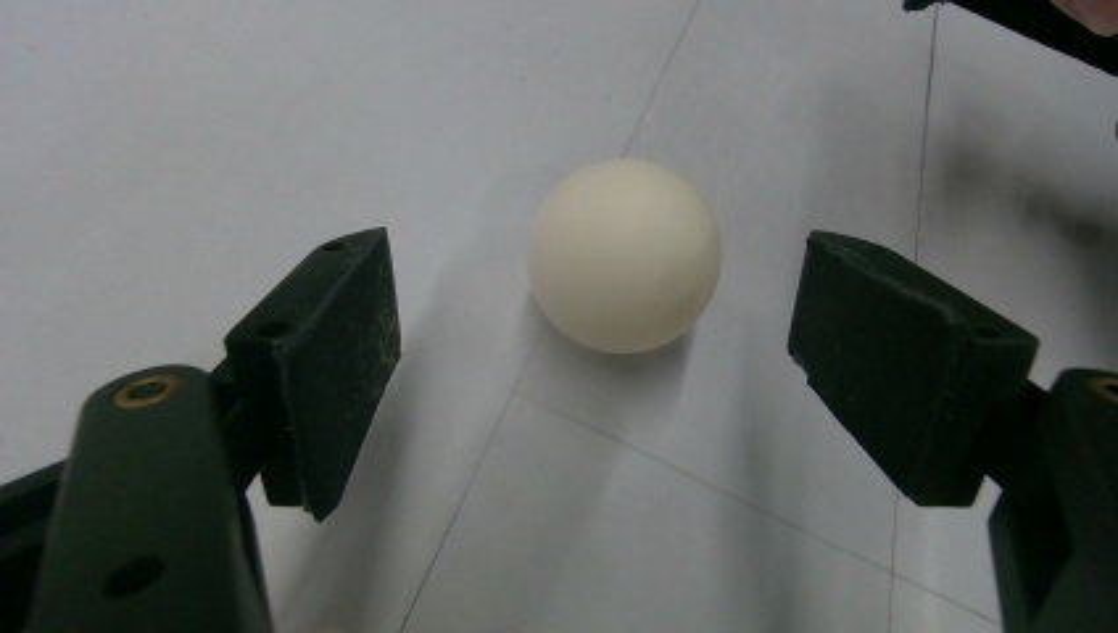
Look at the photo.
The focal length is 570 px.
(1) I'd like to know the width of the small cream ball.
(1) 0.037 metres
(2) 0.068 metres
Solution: 1
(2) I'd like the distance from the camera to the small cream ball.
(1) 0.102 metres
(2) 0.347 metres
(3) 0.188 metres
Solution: 1
